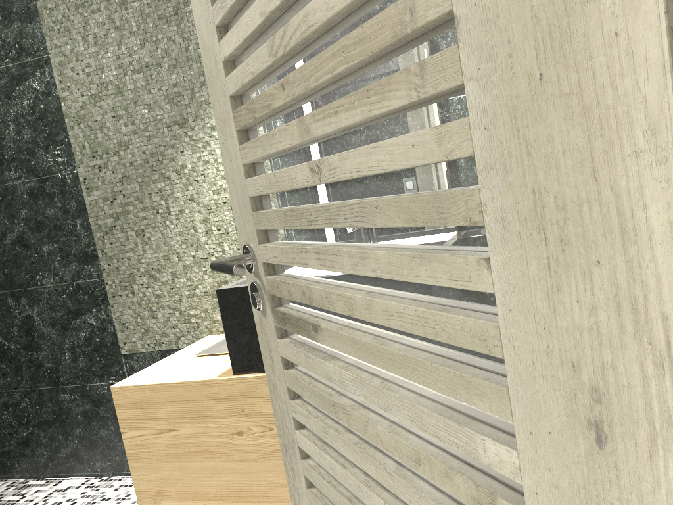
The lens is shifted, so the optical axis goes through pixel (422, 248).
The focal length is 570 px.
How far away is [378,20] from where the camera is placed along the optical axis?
62 cm

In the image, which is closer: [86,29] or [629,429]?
[629,429]

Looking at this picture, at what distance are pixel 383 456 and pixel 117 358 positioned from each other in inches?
102

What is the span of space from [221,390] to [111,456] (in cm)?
150

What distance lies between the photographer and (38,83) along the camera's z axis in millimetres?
2815

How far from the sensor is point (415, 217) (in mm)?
637

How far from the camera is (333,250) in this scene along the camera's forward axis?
2.76ft

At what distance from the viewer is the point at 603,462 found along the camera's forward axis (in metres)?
0.47

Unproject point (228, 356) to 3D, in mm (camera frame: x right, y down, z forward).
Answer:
(-805, 447, 2379)

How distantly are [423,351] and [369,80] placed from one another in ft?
1.12

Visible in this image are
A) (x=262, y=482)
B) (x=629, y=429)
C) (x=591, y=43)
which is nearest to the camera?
(x=591, y=43)

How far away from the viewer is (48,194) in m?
2.91

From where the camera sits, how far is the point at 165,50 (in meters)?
2.63

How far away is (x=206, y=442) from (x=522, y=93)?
6.84 feet

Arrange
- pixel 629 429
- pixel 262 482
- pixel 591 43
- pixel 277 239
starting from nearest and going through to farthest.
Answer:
pixel 591 43
pixel 629 429
pixel 277 239
pixel 262 482

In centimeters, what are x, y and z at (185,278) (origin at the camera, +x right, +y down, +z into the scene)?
(-115, 15, 280)

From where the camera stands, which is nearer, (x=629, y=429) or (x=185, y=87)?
(x=629, y=429)

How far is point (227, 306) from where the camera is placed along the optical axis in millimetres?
2059

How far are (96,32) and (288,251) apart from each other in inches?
92.9

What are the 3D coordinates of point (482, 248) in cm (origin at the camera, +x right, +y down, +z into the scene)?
(6, 0, 58)

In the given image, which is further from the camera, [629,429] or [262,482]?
[262,482]

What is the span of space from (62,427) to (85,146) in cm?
154

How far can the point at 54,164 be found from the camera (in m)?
2.87
